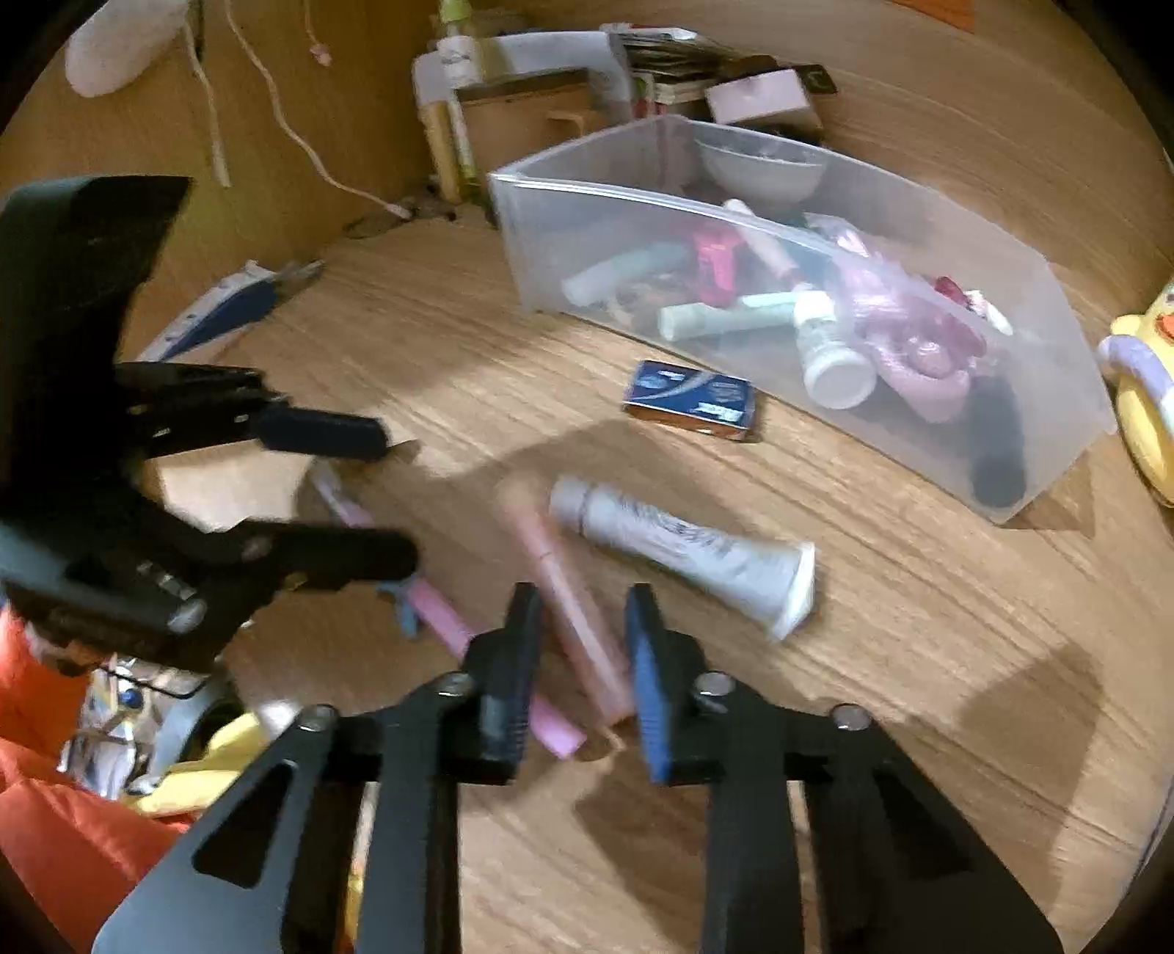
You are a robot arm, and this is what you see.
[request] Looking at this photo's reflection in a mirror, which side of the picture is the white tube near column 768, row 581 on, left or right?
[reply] Left
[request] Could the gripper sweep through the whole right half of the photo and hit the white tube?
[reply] Yes
